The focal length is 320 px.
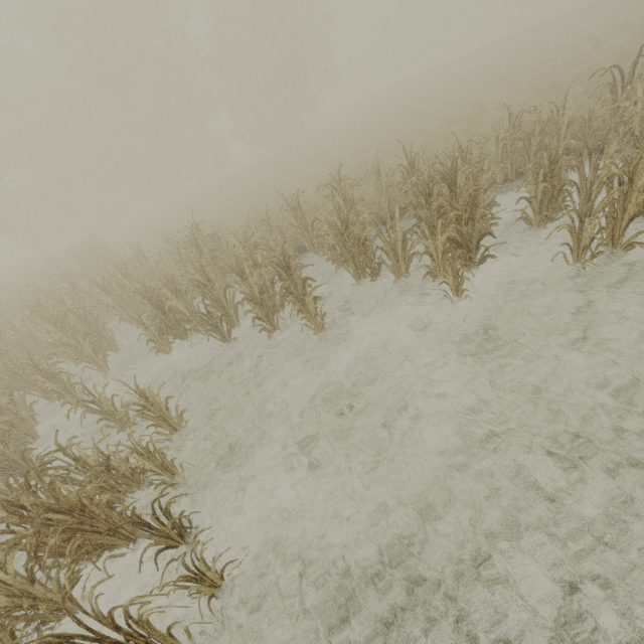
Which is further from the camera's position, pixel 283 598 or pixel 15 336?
pixel 15 336

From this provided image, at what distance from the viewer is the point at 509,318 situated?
521 centimetres

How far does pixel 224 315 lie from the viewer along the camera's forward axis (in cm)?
703

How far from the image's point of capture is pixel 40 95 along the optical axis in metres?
26.8

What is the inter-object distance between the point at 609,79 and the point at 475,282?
1012cm

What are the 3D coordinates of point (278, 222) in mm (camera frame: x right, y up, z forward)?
(-1208, 2734, 8883)

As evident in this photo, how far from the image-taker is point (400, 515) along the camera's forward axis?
368 cm

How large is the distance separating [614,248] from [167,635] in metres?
7.28

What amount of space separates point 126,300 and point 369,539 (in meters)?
9.51

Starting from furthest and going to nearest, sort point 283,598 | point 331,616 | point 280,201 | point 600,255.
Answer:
point 280,201 > point 600,255 > point 283,598 > point 331,616

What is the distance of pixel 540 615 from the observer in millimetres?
2701

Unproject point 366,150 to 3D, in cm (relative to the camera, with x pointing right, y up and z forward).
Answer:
(233, 892, 1673)

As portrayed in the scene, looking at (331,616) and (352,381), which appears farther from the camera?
(352,381)

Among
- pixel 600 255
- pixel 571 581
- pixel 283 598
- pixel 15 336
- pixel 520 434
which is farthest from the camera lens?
pixel 15 336

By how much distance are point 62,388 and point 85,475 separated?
3703mm

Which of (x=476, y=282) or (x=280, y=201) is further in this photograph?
(x=280, y=201)

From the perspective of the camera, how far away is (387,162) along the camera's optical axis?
12.8 m

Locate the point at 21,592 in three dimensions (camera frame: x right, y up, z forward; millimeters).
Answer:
(-3044, -2738, 3264)

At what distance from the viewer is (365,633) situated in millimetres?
3016

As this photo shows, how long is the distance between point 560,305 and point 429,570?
13.9 feet

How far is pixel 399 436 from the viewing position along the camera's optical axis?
4.39m

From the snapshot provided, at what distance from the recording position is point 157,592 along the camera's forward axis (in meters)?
3.95
